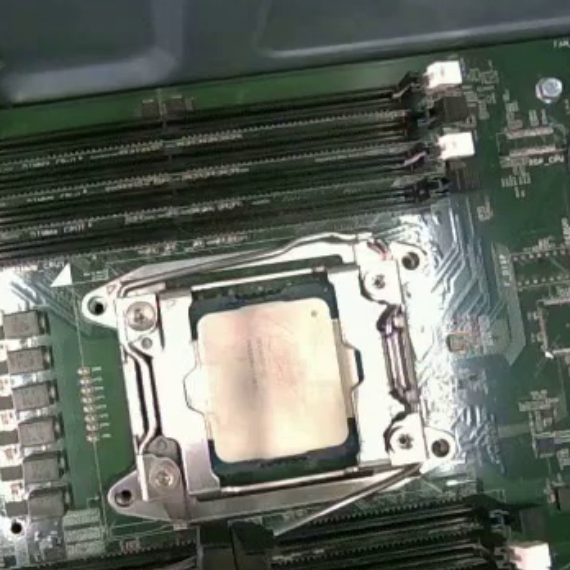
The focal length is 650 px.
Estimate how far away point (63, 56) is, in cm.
17.7
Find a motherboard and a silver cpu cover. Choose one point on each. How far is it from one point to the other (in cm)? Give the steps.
Motherboard: at (18, 346), depth ≈ 18.9 cm
Silver cpu cover: at (266, 379), depth ≈ 18.4 cm
Difference across the image ≈ 7.2 cm
Depth difference = 18.9 - 18.4 = 0.5 cm
Distance = sqrt(difference across the image^2 + depth difference^2) = sqrt(7.2^2 + 0.5^2) = 7.2 cm
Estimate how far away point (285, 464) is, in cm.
18.7
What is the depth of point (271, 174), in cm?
19.2
